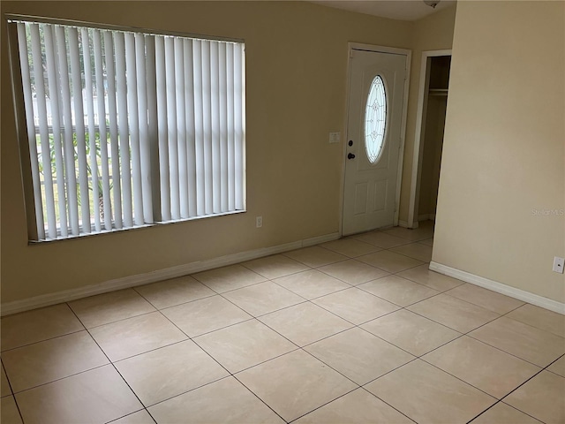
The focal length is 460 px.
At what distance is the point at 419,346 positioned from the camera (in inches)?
116

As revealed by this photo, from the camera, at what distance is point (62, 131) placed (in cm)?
328

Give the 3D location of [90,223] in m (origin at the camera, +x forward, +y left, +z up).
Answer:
(3.52, 1.46, -0.09)

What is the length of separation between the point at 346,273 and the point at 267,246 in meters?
0.87

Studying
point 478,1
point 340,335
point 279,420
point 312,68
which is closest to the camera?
point 279,420

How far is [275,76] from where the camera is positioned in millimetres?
4289

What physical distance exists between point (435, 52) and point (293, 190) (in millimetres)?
2282

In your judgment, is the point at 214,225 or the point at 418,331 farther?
the point at 214,225

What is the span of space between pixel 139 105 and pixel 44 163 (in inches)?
32.3

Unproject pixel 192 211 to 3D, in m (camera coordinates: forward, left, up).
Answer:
(4.05, 0.79, 0.00)

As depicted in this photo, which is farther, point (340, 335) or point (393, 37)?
point (393, 37)

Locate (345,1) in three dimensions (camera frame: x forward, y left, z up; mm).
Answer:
(4445, -607, 2025)

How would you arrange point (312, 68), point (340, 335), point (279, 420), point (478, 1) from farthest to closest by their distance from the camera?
1. point (312, 68)
2. point (478, 1)
3. point (340, 335)
4. point (279, 420)

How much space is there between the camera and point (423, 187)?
599cm

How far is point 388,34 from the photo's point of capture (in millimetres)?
5109

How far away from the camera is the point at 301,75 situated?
448 centimetres

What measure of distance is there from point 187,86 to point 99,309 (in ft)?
6.15

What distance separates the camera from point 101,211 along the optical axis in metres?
3.56

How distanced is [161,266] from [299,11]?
105 inches

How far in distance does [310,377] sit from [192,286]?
61.8 inches

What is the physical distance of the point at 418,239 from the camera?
5285mm

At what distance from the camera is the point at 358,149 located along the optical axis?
5191mm

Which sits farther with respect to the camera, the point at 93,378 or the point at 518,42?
the point at 518,42
